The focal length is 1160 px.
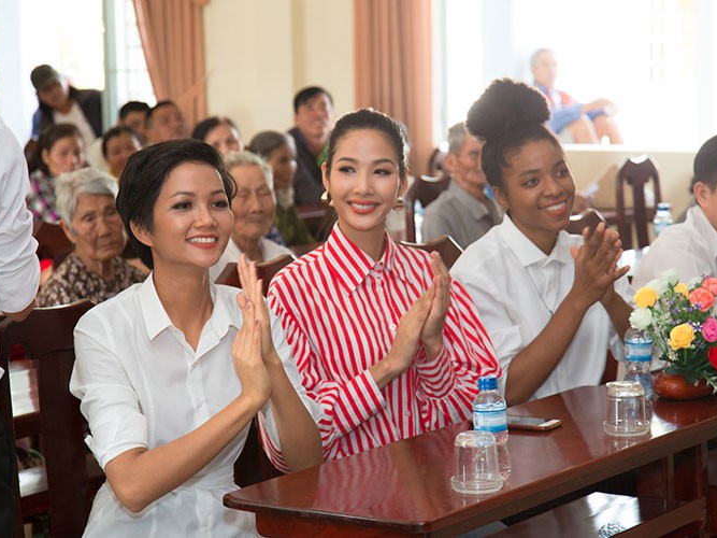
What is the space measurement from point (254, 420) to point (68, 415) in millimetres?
380

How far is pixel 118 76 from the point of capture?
32.6 feet

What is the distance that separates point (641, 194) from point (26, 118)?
7132 millimetres

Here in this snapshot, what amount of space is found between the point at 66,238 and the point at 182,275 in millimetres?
1991

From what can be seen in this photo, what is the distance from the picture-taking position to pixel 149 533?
206cm

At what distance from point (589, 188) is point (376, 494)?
5.07m

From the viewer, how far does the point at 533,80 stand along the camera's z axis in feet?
26.7

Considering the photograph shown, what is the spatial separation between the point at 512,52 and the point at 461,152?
3.76 m

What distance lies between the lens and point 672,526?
2.16 m

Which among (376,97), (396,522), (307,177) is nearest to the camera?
(396,522)

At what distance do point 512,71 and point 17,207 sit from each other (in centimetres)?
654

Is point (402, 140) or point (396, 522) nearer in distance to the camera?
point (396, 522)

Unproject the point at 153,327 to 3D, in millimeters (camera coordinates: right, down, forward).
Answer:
(-368, 105, 2079)

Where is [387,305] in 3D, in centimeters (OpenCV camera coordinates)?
(6, 8, 242)

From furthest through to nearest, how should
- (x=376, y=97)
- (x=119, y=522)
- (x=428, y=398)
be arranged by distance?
(x=376, y=97), (x=428, y=398), (x=119, y=522)

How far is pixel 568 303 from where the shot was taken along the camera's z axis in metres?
2.52

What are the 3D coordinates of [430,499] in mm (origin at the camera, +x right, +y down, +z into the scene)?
(107, 343, 1718)

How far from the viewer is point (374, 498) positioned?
1739 millimetres

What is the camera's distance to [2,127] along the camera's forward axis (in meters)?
2.00

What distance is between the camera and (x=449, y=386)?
95.4 inches

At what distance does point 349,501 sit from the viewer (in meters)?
1.73

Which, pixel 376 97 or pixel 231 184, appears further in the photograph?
pixel 376 97
